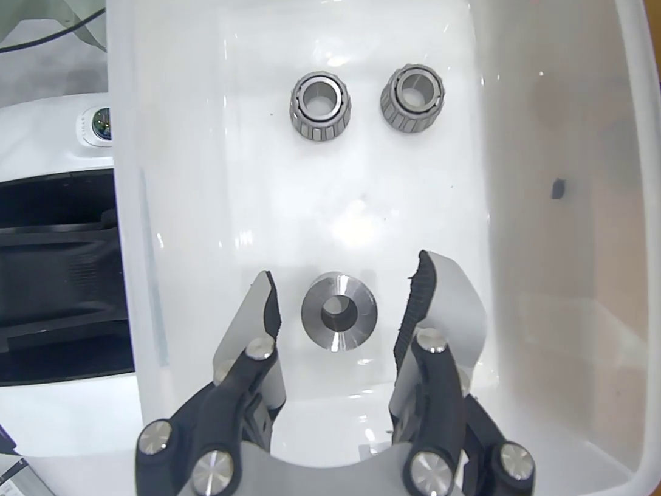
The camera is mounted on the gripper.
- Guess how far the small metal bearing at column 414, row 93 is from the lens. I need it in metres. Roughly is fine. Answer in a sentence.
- Seen from the camera, the small metal bearing at column 414, row 93 lies at a depth of 0.18 m.
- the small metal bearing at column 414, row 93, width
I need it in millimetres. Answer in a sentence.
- The small metal bearing at column 414, row 93 is roughly 36 mm across.
